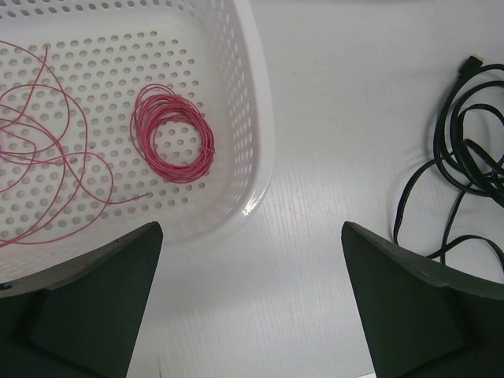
Prompt: Is the perforated basket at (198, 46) less than 35 cm away from the gripper tips or not?
Response: yes

Prompt: With respect to the gripper, is the tight pink coil at (158, 105) located on the left or on the right?
Response: left

Prompt: Along the approach direction, how far must the gripper still advance to reach the tight pink coil at (158, 105)? (in centimeters) Number only.
Response: 15.6

